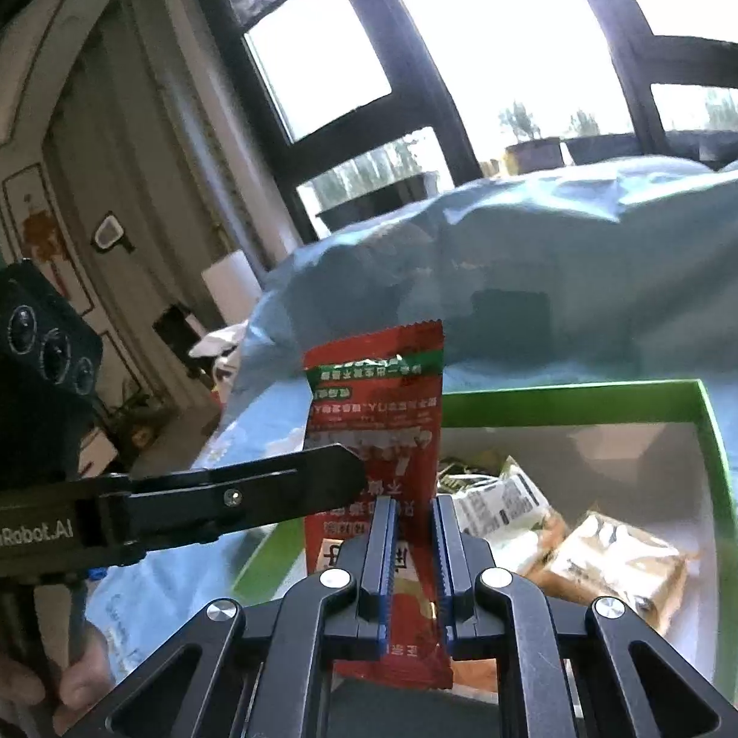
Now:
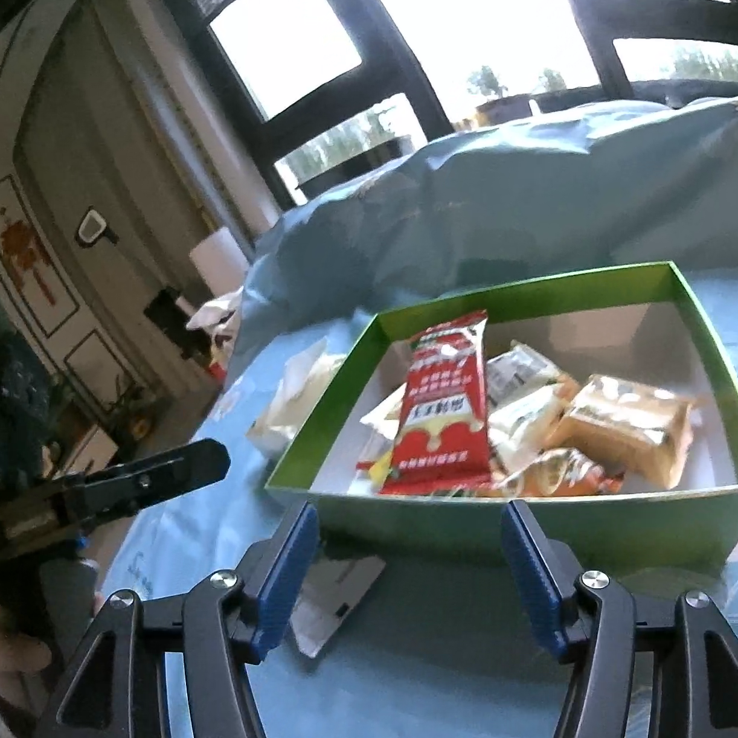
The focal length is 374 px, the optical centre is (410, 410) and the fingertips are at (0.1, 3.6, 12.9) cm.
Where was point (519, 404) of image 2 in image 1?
[500, 550]
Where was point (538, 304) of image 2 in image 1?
[543, 412]
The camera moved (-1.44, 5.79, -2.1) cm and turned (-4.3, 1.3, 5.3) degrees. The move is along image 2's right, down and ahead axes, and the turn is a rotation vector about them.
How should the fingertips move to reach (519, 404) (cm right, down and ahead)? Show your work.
In image 1: (500, 550)
Lens distortion: too large to triangulate
Depth by eye ≈ 20.8 cm
Right of the camera ≈ 6.3 cm
Down from the camera ≈ -0.3 cm
From the fingertips = (right, down, depth) - fingertips = (6.3, -0.3, 20.8) - (0.1, 3.6, 12.9) = (6.2, -3.9, 7.9) cm
Between the fingers? no
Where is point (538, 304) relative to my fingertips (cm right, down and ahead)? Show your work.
In image 1: (543, 412)
Lens distortion: too large to triangulate
Depth by eye ≈ 27.9 cm
Right of the camera ≈ 10.3 cm
Down from the camera ≈ -8.5 cm
From the fingertips = (right, down, depth) - fingertips = (10.3, -8.5, 27.9) - (0.1, 3.6, 12.9) = (10.2, -12.1, 15.0) cm
Between the fingers? no
